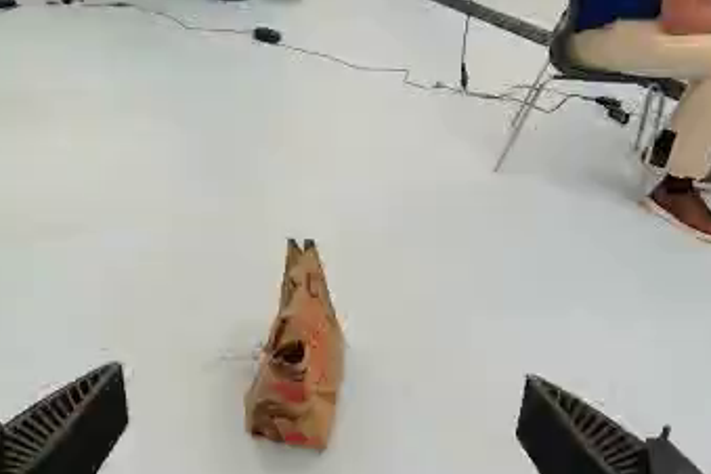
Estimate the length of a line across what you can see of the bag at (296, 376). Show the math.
True size ~ 39.9 cm
Opposite edges: (283, 441), (320, 260)
Apparent size = sqrt((320 - 283)**2 + (441 - 260)**2) = 185 px
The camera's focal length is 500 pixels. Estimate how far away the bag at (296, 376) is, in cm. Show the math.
Distance from the camera = focal length * true size / apparent size = 500 * 39.9 / 185 = 107.8 cm
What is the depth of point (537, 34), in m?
3.549
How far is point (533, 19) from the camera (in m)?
3.852
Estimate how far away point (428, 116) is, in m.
2.451
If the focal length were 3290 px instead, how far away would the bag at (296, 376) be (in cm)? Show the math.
Distance from the camera = focal length * true size / apparent size = 3290 * 39.9 / 185 = 709.6 cm
